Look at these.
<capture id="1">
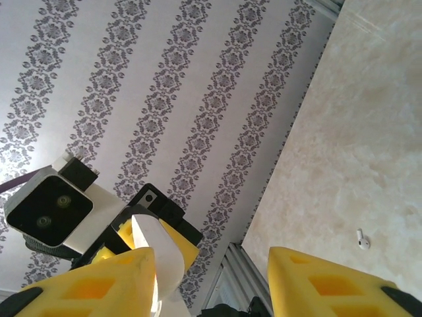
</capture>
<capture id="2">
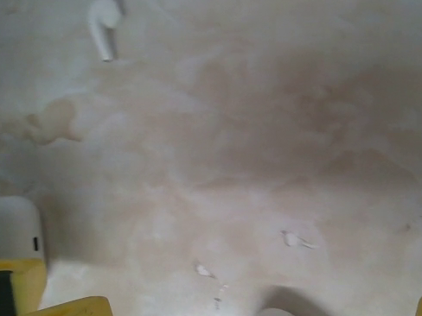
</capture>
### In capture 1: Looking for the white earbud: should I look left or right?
right

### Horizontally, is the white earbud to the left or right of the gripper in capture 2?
left

